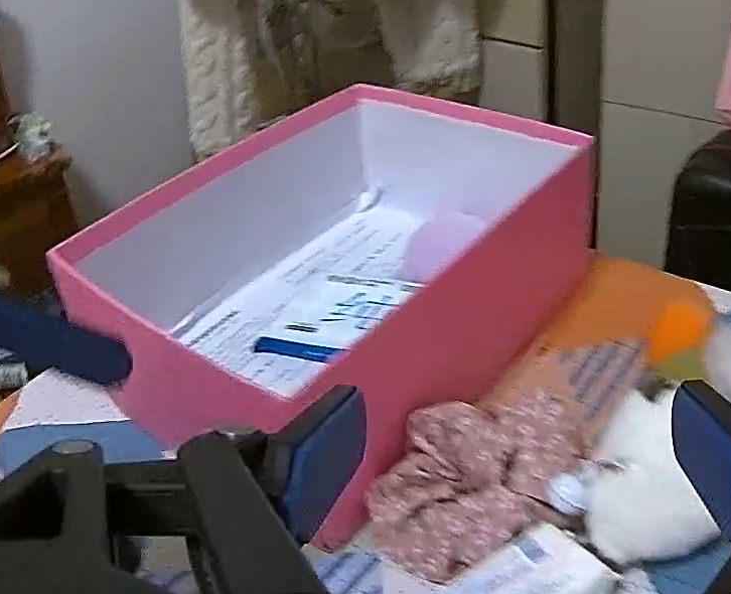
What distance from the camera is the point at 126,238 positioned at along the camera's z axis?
451mm

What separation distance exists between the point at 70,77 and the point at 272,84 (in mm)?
468

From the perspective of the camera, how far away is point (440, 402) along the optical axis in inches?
15.71

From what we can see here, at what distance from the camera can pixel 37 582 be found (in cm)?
6.5

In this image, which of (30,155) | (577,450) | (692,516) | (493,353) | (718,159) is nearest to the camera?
(692,516)

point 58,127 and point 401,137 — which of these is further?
point 58,127

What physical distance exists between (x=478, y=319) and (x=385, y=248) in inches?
7.24

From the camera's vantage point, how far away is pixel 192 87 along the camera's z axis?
1.155m

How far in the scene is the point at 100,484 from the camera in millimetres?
89

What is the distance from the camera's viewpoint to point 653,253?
49.35 inches

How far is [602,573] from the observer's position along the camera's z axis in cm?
29.7

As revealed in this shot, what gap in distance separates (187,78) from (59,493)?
1.148 m

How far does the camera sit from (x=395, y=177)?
1.956 ft

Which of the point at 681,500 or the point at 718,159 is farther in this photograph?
the point at 718,159

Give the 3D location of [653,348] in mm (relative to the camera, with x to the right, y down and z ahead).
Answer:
(171, 33, 426)

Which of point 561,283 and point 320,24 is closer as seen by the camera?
point 561,283

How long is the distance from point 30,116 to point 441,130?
1.114 m

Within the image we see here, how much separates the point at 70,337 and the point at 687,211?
897mm

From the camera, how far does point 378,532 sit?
0.351 metres

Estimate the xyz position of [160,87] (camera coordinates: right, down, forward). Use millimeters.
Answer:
(-501, -482, 1695)

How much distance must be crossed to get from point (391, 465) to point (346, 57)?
1365 millimetres

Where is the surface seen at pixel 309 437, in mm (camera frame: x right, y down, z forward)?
(-10, 23, 121)

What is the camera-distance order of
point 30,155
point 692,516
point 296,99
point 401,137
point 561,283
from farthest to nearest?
point 296,99 > point 30,155 > point 401,137 > point 561,283 > point 692,516
